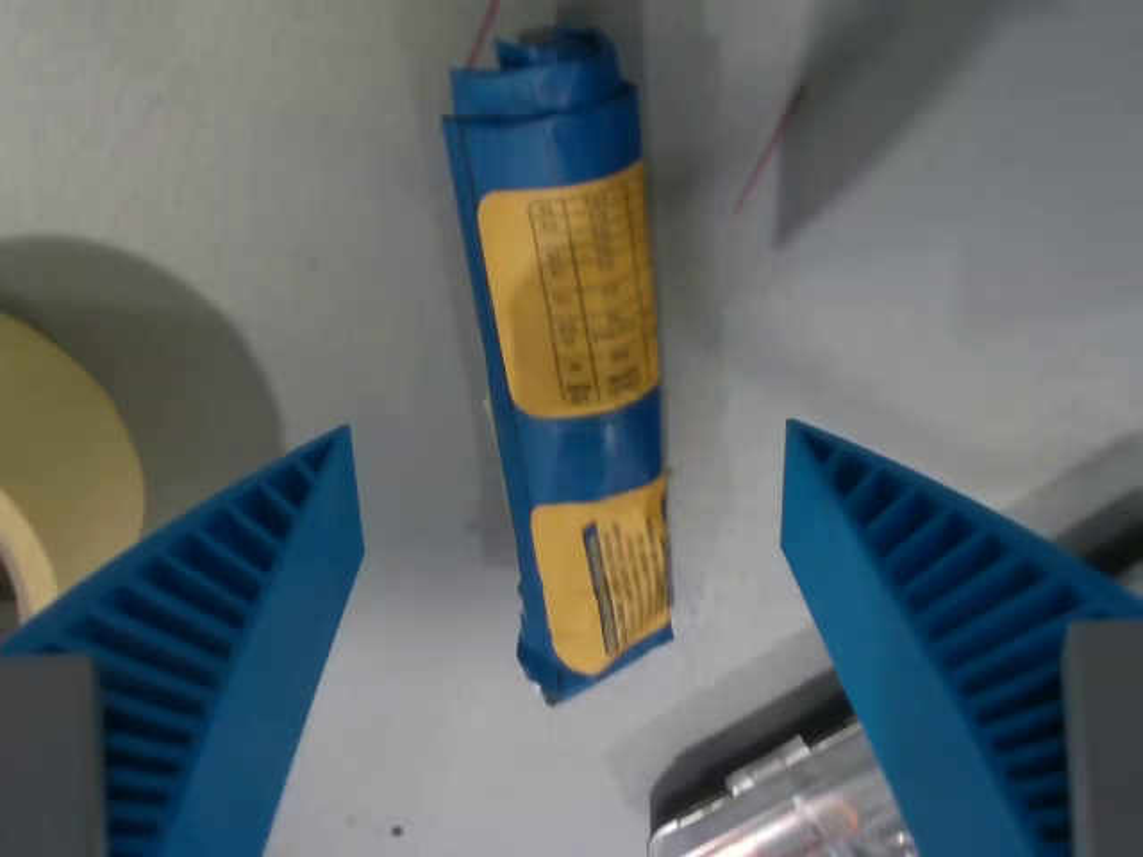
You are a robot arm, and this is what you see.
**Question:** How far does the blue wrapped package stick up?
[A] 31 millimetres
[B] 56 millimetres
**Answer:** [A] 31 millimetres

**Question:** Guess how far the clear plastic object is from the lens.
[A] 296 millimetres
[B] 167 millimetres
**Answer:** [A] 296 millimetres

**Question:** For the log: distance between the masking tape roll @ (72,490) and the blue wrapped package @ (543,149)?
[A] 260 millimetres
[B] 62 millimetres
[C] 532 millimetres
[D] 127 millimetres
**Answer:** [D] 127 millimetres

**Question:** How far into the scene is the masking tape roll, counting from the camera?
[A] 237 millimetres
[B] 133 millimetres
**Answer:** [A] 237 millimetres

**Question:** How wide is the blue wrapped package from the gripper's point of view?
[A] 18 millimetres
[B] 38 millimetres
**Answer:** [B] 38 millimetres

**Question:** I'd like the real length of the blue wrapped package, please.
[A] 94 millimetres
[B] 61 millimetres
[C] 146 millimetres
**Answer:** [C] 146 millimetres

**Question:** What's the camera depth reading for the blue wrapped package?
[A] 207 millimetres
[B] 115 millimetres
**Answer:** [A] 207 millimetres

